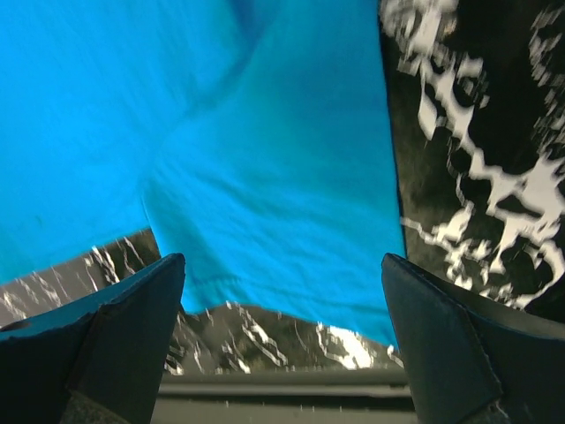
the blue sleeve at (265,159) camera range (centimetres): 18.3
lens-to-surface at (46,314) distance (centimetres): 8.4
the surface at (462,158) distance from lens (centimetres): 14.7
the surface at (484,18) depth (centimetres): 12.2
range to the surface at (211,356) (centimetres): 31.8
